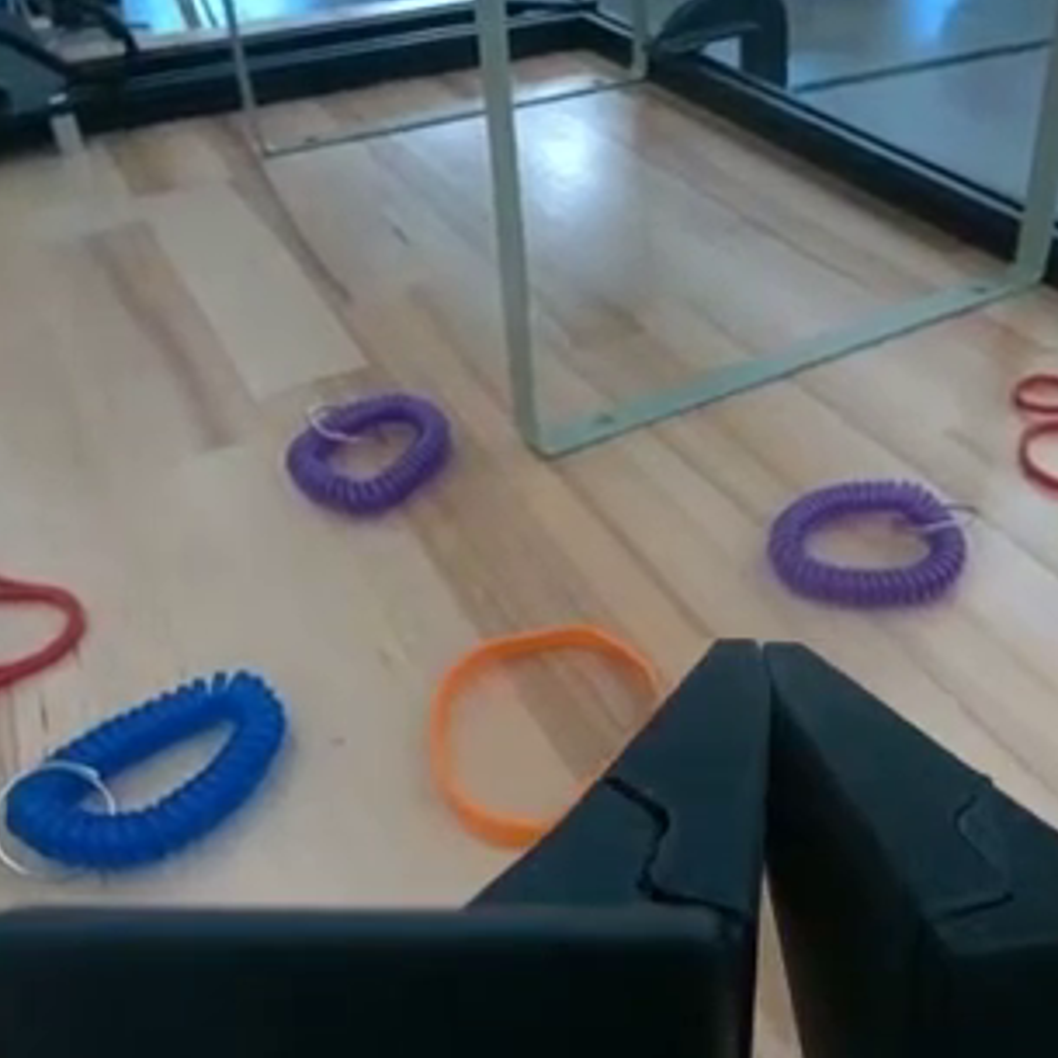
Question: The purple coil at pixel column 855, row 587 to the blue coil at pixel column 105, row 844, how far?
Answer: 184 millimeters

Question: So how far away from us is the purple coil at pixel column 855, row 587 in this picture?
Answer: 297 millimeters

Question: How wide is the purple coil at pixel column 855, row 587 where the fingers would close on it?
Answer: 54 millimeters

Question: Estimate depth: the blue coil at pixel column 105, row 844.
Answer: 231 millimeters

